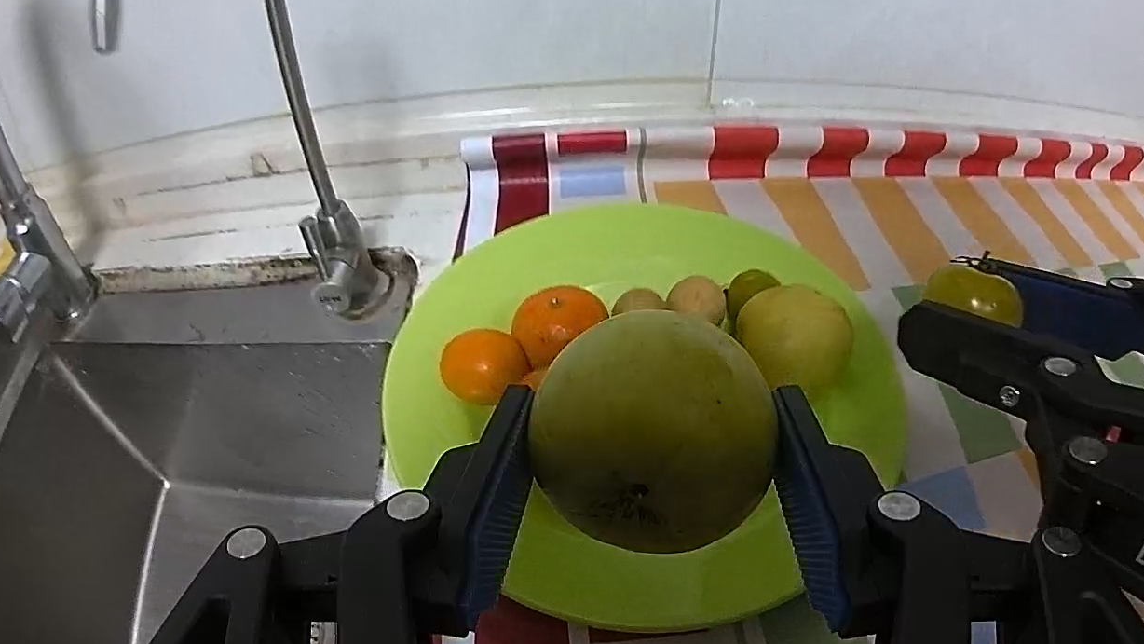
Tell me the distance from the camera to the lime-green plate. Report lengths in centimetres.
29.7

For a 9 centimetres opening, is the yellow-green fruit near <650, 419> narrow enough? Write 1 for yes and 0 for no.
1

